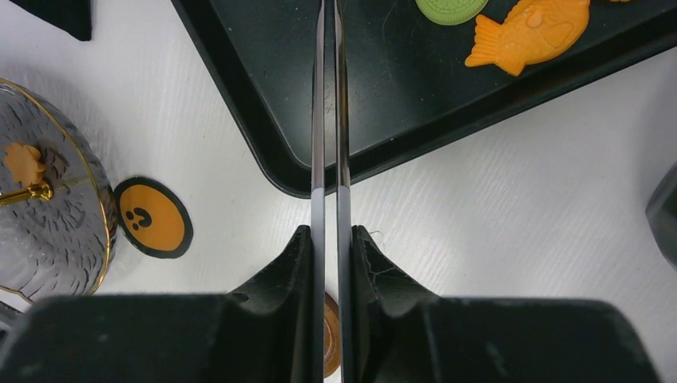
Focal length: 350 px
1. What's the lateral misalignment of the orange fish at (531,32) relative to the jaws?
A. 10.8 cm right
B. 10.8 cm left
A
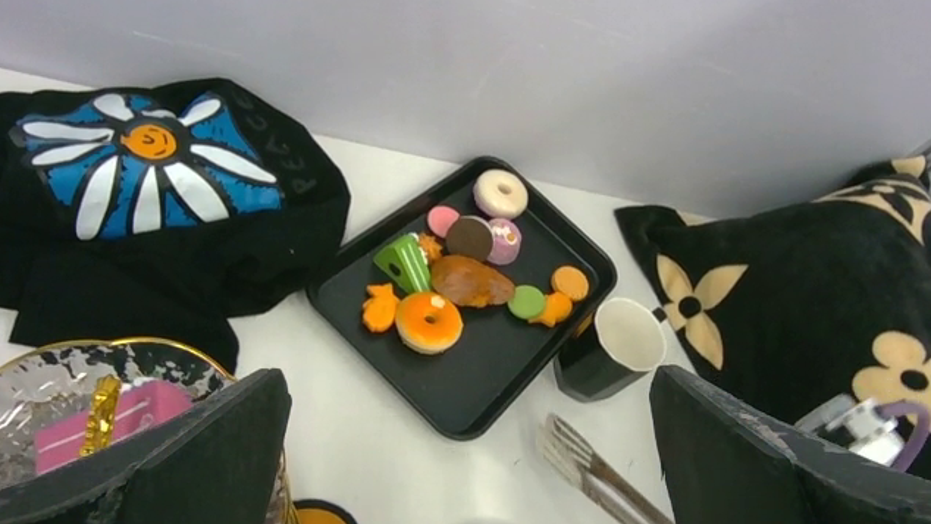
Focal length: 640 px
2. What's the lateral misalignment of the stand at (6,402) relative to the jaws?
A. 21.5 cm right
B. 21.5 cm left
B
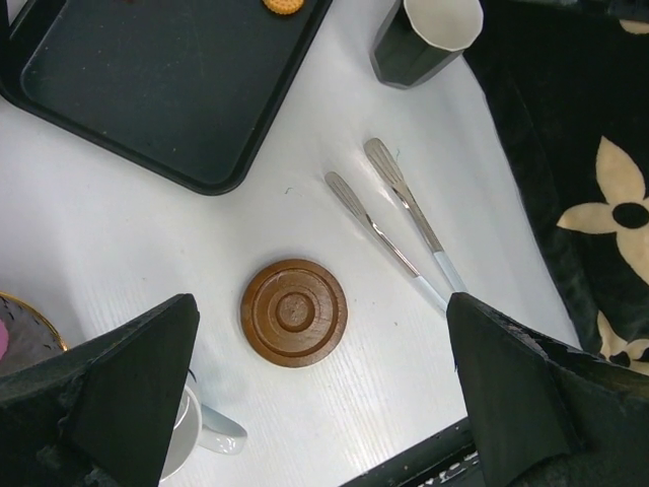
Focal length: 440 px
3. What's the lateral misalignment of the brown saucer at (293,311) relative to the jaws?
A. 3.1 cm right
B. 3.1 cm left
B
